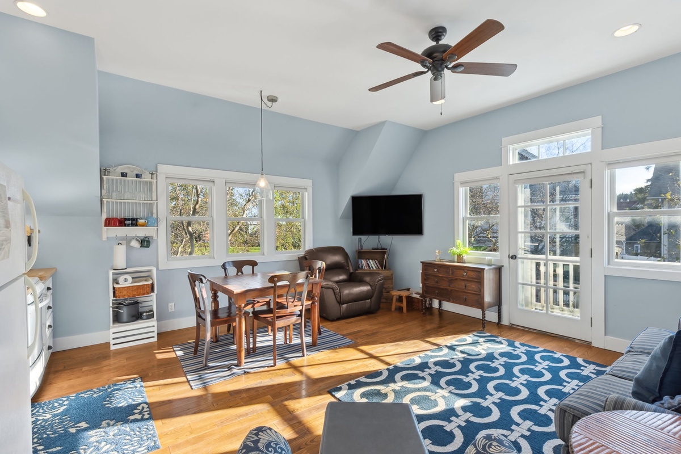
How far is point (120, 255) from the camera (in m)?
3.811
